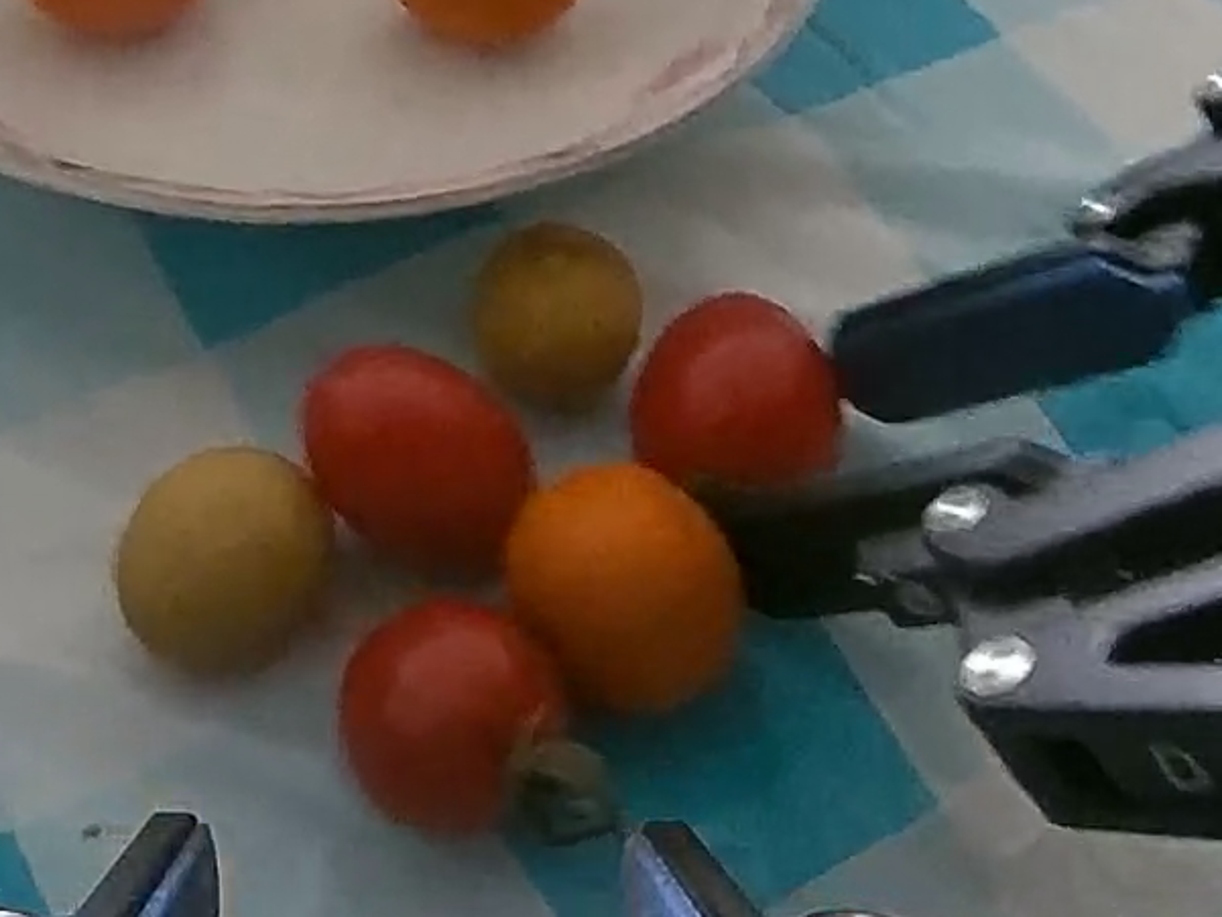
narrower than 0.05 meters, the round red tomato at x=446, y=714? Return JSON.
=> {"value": true}
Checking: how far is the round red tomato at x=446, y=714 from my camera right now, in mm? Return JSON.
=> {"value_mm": 177}
